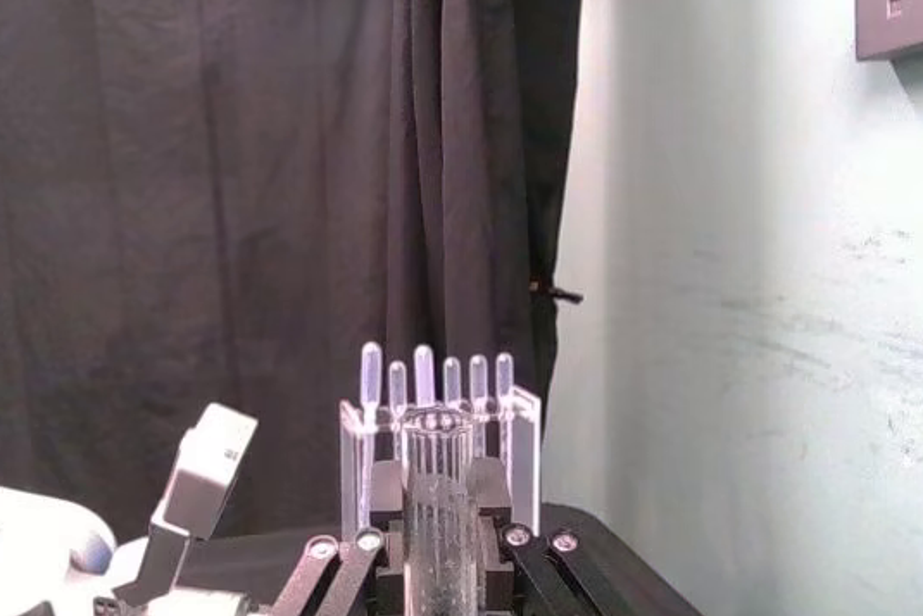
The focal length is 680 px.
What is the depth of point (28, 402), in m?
1.248
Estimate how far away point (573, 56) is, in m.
1.182
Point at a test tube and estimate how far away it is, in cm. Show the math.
Pixel: (442, 511)
Edges: (405, 512), (477, 512)
Size in pixels = 477 - 405 = 72 px
True size ≈ 1.6 cm
Distance = focal length * true size / size in pixels = 680 * 1.6 / 72 = 15.1 cm
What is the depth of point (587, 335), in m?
1.366
